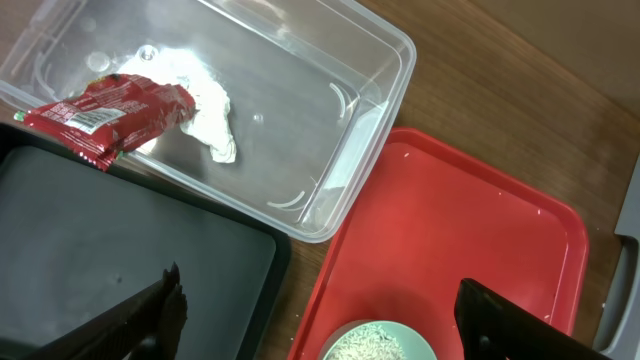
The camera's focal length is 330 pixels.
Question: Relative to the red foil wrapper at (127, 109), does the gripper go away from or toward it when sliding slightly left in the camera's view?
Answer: Toward.

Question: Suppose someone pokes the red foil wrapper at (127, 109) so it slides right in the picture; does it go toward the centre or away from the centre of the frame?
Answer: Toward the centre.

